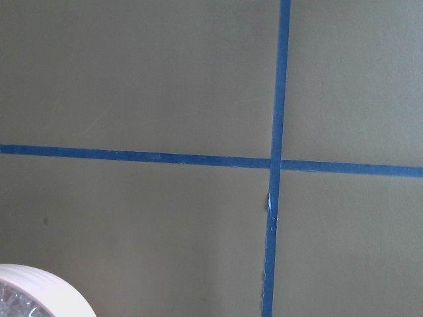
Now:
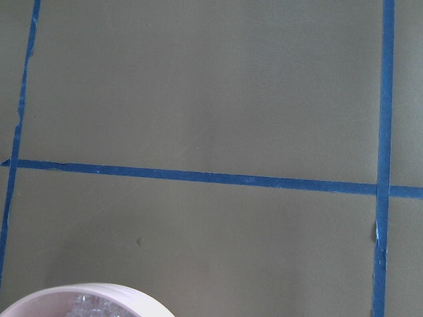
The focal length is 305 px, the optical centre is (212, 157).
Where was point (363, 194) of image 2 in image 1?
[259, 168]
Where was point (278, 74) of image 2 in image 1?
[183, 52]
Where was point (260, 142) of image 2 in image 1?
[165, 119]
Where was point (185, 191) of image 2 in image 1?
[92, 169]
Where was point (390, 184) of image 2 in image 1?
[282, 158]
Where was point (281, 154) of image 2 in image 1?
[185, 132]
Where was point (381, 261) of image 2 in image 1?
[272, 228]
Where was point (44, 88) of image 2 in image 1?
out of view
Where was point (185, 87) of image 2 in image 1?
[89, 62]
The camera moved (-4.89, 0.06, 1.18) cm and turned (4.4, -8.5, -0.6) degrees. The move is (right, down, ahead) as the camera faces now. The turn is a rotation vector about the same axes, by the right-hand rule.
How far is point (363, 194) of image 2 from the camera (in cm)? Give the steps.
Match in image 1: (259, 168)
Lens distortion: small
Corrected for the turn = (259, 168) rotated by (-4.4, 8.5, 0.6) degrees = (307, 193)
Shift in x = 307 - 363 = -56 px
Pixels from centre = 307 - 212 = 95 px
Depth = (focal length × move right - pixels from centre × move ahead) / shift = (305 × (-4.89) - 95 × 1.18) / (-56) = (-1491.45 - 112.1) / (-56) = -1603.55 / (-56) = 28.6 cm
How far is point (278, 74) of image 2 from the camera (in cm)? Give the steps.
Match in image 1: (183, 52)
Lens distortion: small
Corrected for the turn = (183, 52) rotated by (-4.4, 8.5, 0.6) degrees = (229, 78)
Shift in x = 229 - 278 = -49 px
Pixels from centre = 229 - 212 = 17 px
Depth = (focal length × move right - pixels from centre × move ahead) / shift = (305 × (-4.89) - 17 × 1.18) / (-49) = (-1491.45 - 20.06) / (-49) = -1511.51 / (-49) = 30.8 cm
